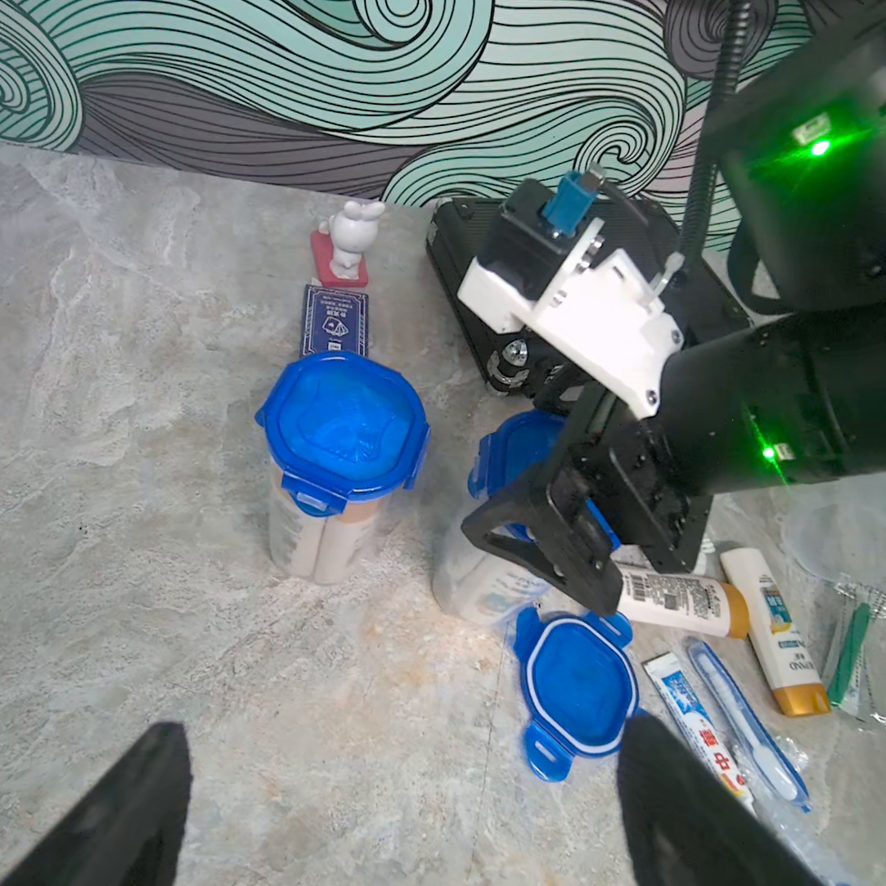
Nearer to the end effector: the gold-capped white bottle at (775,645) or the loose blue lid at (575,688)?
The loose blue lid
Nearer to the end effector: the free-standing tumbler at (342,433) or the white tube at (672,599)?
The free-standing tumbler
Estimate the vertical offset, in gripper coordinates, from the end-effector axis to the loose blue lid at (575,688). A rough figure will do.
Down by 9 in
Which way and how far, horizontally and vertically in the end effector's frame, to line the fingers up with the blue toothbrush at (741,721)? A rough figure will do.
Right by 10 in; down by 10 in
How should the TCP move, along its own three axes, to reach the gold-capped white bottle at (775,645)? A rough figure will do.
Right by 11 in; down by 10 in; forward by 9 in
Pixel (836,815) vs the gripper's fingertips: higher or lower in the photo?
Lower
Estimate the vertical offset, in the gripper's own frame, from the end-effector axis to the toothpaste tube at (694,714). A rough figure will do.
Down by 10 in
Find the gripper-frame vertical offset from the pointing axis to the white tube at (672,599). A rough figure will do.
Down by 8 in
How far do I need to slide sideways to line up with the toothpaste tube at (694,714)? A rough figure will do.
Right by 8 in
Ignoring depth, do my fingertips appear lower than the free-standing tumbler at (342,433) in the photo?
Yes
